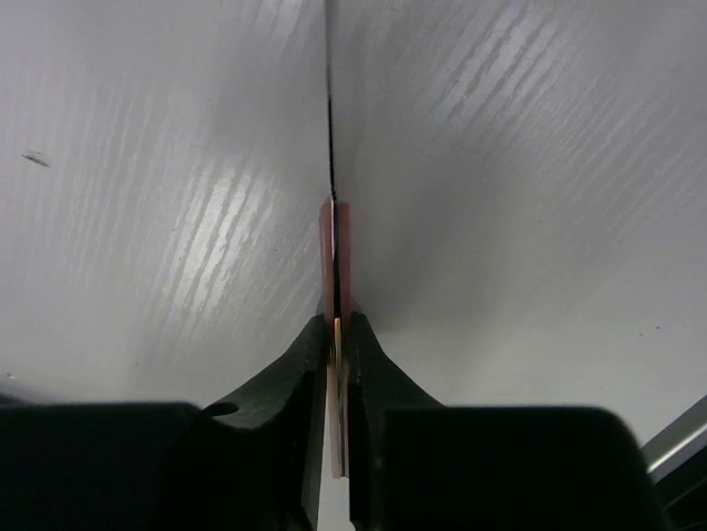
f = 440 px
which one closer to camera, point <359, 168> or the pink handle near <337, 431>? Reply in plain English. Between point <359, 168> and the pink handle near <337, 431>, the one more in the foreground is point <359, 168>.
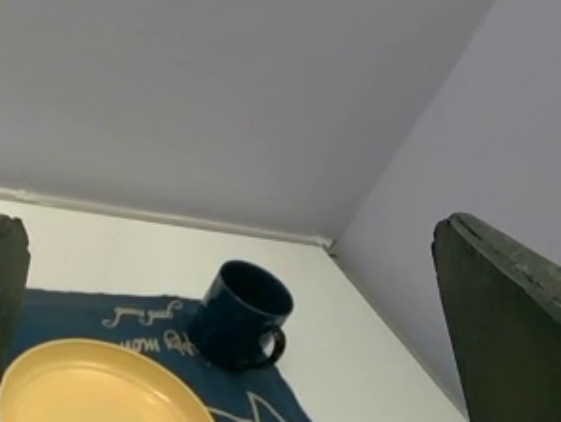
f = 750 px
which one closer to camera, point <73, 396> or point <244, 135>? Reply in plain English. Between point <73, 396> and point <244, 135>, the one more in the foreground is point <73, 396>.
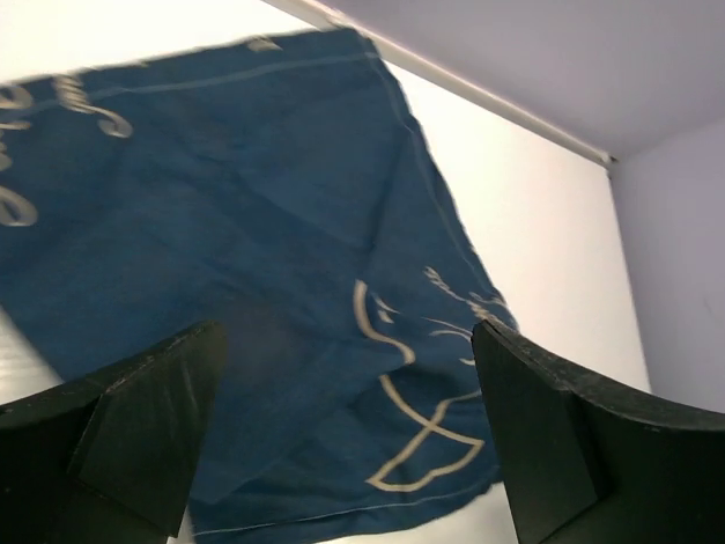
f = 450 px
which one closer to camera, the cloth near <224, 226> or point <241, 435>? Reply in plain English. Between the cloth near <224, 226> and point <241, 435>, the one more in the foreground is point <241, 435>.
